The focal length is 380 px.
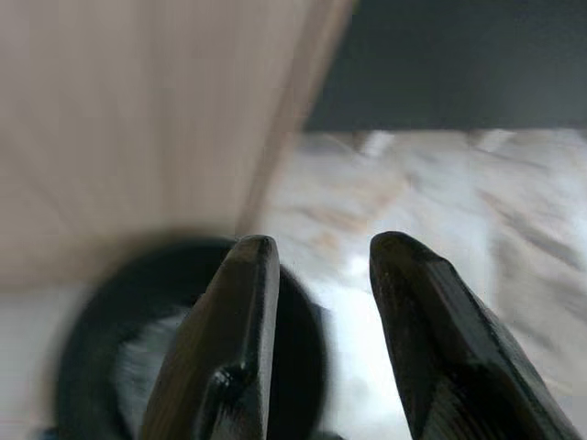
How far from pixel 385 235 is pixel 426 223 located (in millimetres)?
827

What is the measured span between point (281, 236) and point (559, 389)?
69.4cm

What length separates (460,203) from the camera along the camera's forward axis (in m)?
0.926

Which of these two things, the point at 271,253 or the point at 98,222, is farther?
the point at 98,222

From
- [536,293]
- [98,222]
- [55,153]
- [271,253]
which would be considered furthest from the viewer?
[536,293]

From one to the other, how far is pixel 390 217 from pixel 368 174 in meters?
0.117

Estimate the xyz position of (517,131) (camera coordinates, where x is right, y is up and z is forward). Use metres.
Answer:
(0.668, 0.261, 1.123)

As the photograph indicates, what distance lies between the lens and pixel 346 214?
0.828m

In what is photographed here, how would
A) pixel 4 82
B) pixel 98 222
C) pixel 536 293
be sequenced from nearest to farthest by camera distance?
1. pixel 4 82
2. pixel 98 222
3. pixel 536 293

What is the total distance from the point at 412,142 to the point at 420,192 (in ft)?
0.487

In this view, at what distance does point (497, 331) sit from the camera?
2.37 inches

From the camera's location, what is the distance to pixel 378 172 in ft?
2.945

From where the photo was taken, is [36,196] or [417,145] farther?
[417,145]

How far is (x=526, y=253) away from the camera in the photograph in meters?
0.919

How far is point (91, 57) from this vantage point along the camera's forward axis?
0.222 metres

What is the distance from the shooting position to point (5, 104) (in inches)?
9.32

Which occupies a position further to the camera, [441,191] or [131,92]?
[441,191]

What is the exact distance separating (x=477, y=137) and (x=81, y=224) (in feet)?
3.175

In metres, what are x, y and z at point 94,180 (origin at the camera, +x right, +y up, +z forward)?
(-0.181, 0.033, 0.328)

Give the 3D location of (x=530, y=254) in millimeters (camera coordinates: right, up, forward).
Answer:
(581, -92, 922)

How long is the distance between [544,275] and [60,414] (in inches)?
39.45

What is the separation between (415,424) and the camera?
7.1 centimetres

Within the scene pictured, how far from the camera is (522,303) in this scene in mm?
858
